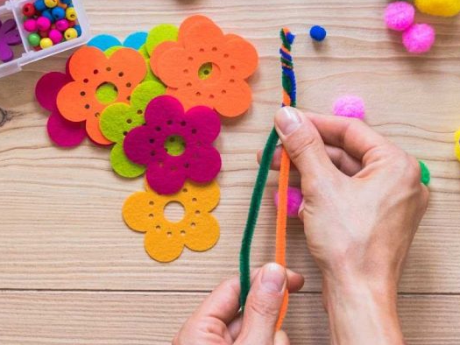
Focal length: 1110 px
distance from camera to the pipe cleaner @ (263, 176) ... 70.2 centimetres
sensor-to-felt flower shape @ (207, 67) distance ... 72.8 centimetres
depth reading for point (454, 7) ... 71.1 centimetres
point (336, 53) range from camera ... 72.9 centimetres
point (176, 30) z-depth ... 72.5 centimetres
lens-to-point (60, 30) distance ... 71.4 centimetres
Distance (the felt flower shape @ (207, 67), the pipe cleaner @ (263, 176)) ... 8.3 centimetres
